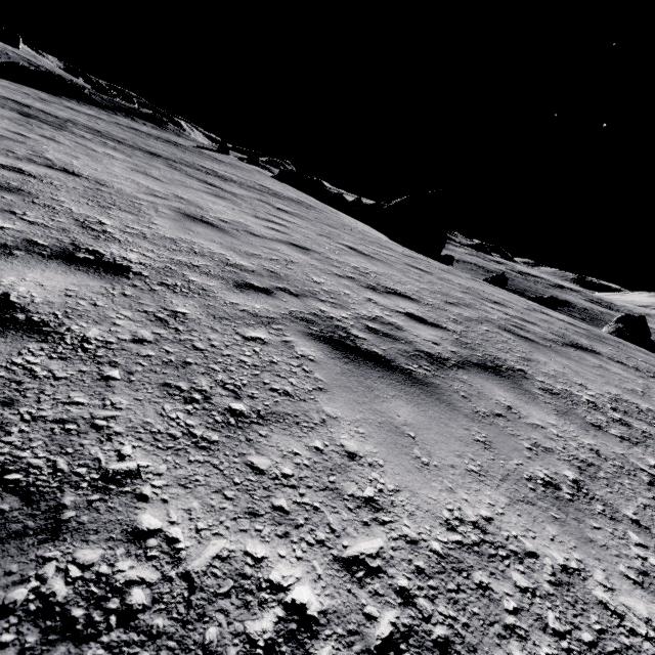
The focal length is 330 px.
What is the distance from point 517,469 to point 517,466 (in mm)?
35

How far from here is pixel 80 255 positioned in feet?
8.84

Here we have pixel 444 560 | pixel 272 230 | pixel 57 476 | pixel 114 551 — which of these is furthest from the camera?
pixel 272 230

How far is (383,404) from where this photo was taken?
7.26ft

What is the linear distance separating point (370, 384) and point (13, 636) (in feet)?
6.49

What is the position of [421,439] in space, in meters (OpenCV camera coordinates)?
(0.57, 0.69, 2.00)

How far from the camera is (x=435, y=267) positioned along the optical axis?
11.0 m

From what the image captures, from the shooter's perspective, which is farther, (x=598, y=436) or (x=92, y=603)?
(x=598, y=436)

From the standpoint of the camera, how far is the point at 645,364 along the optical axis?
7148mm

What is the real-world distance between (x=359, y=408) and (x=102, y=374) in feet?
4.64

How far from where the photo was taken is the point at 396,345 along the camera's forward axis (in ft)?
10.9

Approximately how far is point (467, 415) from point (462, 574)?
1.35 metres

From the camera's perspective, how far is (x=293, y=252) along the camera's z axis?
5.66 meters

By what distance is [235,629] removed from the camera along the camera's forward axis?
2.97ft

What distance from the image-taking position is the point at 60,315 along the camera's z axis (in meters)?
1.89

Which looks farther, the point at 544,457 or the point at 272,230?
the point at 272,230

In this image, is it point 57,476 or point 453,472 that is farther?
point 453,472

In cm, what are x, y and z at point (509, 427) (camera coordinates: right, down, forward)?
(141, 77, 254)

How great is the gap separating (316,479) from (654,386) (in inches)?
270

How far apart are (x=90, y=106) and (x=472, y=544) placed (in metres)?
46.8

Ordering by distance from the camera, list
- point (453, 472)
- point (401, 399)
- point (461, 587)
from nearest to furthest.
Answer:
1. point (461, 587)
2. point (453, 472)
3. point (401, 399)

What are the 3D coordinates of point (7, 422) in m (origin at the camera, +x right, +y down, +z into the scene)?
(-1.19, 0.35, 1.22)

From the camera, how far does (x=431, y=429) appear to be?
214cm
